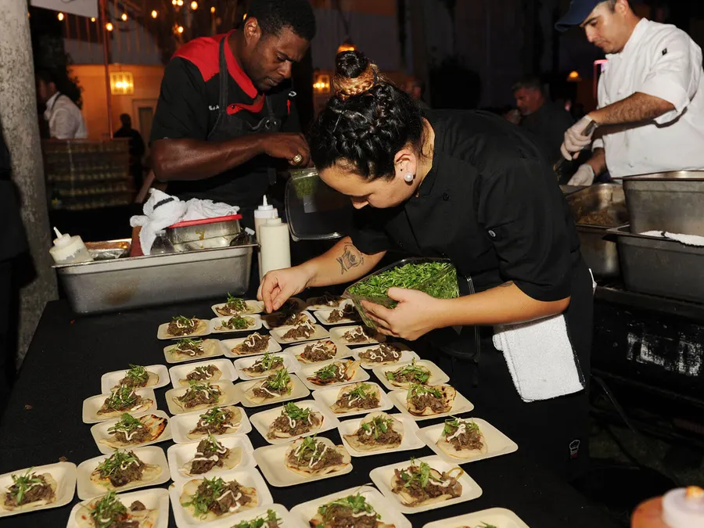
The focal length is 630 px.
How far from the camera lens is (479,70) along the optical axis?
44.8 ft

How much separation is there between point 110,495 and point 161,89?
2.12 m

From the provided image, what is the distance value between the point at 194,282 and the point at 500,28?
13129mm

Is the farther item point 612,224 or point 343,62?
point 612,224

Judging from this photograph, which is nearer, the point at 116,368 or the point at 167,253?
the point at 116,368

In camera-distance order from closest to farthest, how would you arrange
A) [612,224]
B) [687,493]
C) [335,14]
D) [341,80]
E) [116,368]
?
[687,493]
[341,80]
[116,368]
[612,224]
[335,14]

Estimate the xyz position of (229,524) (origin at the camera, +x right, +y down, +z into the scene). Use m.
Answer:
(-0.23, 0.50, 1.19)

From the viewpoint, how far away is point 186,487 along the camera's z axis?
1339 millimetres

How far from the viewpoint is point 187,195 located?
119 inches

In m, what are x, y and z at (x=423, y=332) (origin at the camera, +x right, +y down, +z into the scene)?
(0.18, 0.17, 1.61)

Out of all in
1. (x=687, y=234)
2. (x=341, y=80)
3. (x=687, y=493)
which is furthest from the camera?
(x=687, y=234)

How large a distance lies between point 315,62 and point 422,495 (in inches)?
350

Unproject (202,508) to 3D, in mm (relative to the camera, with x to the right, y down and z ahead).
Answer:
(-297, 484, 1234)

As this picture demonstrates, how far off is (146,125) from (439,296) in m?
9.16

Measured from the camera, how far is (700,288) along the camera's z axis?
227 cm

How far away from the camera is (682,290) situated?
233cm

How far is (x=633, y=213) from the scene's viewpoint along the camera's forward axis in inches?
96.9

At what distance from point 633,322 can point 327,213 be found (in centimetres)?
132

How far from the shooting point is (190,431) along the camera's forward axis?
63.1 inches

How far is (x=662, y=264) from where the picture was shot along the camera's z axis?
237 centimetres

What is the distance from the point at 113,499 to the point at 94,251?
1.68m

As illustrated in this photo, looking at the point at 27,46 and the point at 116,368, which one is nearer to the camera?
the point at 116,368

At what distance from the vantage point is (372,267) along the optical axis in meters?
2.28
